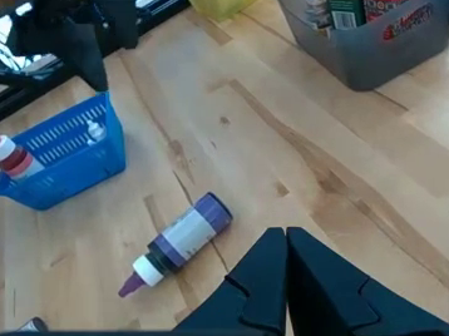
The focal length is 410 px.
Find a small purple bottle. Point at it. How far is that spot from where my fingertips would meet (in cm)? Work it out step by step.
Where the fingertips would meet: pixel (295, 251), depth: about 10.9 cm
Small purple bottle: pixel (203, 221), depth: about 36.1 cm
Ahead = object depth - fingertip depth = 36.1 - 10.9 = 25.2 cm
Right of the fingertips: about -5.7 cm
Down from the fingertips: about 1.6 cm
Total distance = sqrt(ahead^2 + right^2 + down^2) = sqrt(25.2^2 + (-5.7)^2 + 1.6^2) = 25.9 cm
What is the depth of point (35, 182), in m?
0.46
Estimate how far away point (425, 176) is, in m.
0.35
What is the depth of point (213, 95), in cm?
53.7
